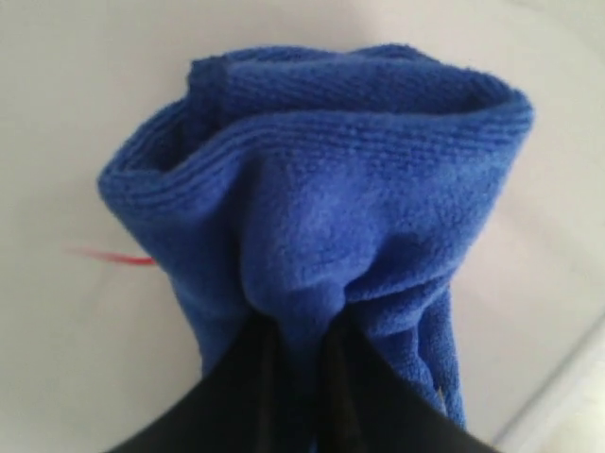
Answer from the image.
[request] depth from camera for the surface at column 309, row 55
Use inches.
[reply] 4.0 inches.
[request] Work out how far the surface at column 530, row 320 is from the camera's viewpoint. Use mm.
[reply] 143 millimeters.
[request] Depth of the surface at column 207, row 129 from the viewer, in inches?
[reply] 3.8 inches.
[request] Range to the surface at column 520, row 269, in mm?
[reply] 135 millimeters.
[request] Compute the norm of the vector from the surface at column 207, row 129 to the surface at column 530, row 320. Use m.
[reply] 0.113 meters.
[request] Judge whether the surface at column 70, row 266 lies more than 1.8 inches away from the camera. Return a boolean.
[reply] True
